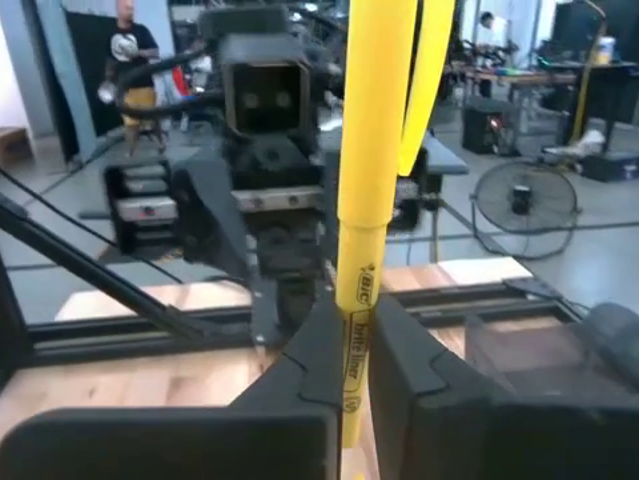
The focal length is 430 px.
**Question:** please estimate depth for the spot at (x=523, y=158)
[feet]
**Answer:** 15.3ft

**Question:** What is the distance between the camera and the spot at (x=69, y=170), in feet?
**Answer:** 14.9ft

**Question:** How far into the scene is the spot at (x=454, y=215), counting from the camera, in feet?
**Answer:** 10.7ft

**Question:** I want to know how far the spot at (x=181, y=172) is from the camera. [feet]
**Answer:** 0.7ft

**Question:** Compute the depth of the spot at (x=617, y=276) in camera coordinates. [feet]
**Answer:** 8.1ft

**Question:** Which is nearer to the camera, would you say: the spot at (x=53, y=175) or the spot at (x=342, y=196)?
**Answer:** the spot at (x=342, y=196)

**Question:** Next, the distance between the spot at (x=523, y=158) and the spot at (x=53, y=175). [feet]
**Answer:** 16.3ft

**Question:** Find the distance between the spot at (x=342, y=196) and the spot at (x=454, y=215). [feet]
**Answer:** 10.9ft

